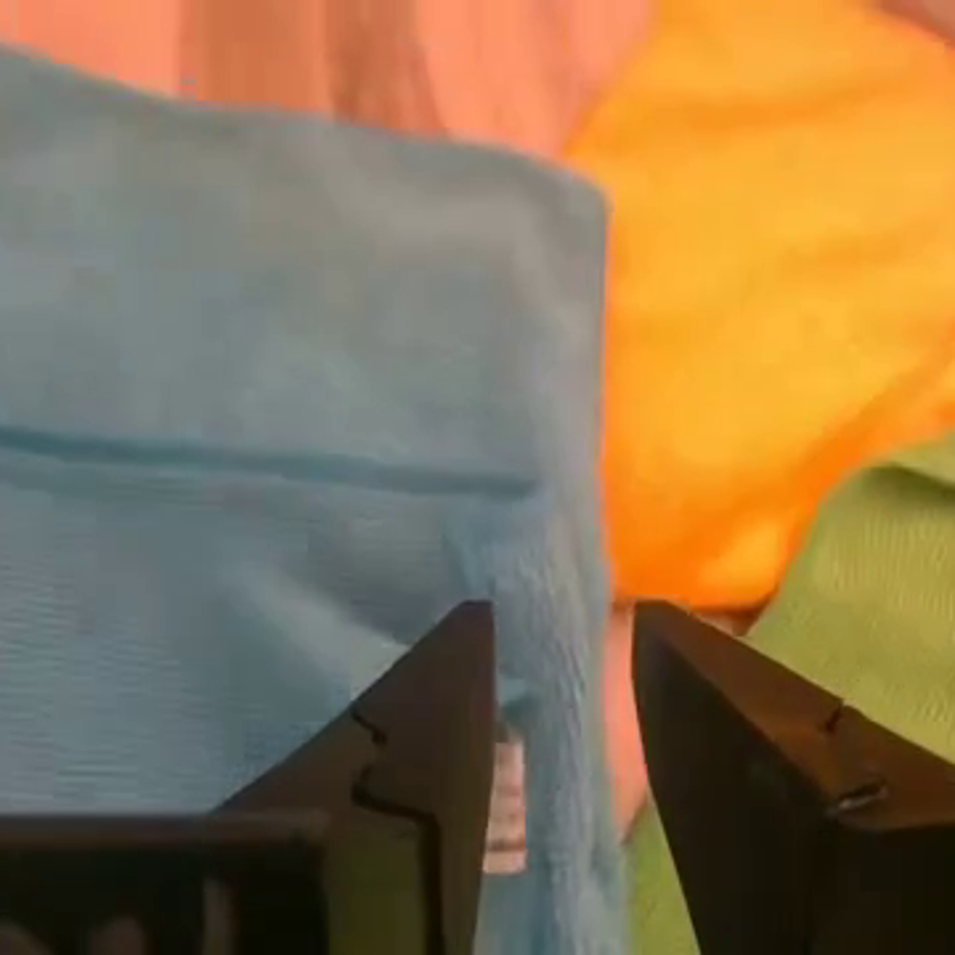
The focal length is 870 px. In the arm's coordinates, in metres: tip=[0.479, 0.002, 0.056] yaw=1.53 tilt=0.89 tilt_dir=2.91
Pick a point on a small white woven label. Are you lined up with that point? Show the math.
Small white woven label: pixel (505, 844)
Spot straight below the gripper: (448, 745)
Error right in the picture: about 0.010 m
Error up in the picture: about -0.019 m
Picture right, in the arm's axes = (cos(yaw), sin(yaw)) = (cos(1.53), sin(1.53)) = (0.041, 0.999)
Picture up, in the arm's axes = (-sin(yaw), cos(yaw)) = (-0.999, 0.041)
Move = error right * picture right + error up * picture up = 0.010 * (0.041, 0.999) + (-0.019) * (-0.999, 0.041) = (0.019, 0.009) m
Target = tip + move = (0.479, 0.002) + (0.019, 0.009) = (0.498, 0.011) m
Distance to move = sqrt(0.019^2 + 0.009^2) = 0.021 m
Lined up (within 0.02 m)? 0.021 >= 0.02, so no
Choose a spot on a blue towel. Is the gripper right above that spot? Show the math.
Blue towel: pixel (115, 367)
Spot straight below the gripper: (448, 745)
Error right in the picture: about -0.077 m
Error up in the picture: about 0.080 m
Picture right, in the arm's axes = (cos(yaw), sin(yaw)) = (cos(1.53), sin(1.53)) = (0.041, 0.999)
Picture up, in the arm's axes = (-sin(yaw), cos(yaw)) = (-0.999, 0.041)
Move = error right * picture right + error up * picture up = -0.077 * (0.041, 0.999) + 0.080 * (-0.999, 0.041) = (-0.083, -0.074) m
Target = tip + move = (0.479, 0.002) + (-0.083, -0.074) = (0.396, -0.072) m
Distance to move = sqrt((-0.083)^2 + (-0.074)^2) = 0.111 m
Lined up (within 0.02 m)? 0.111 >= 0.02, so no
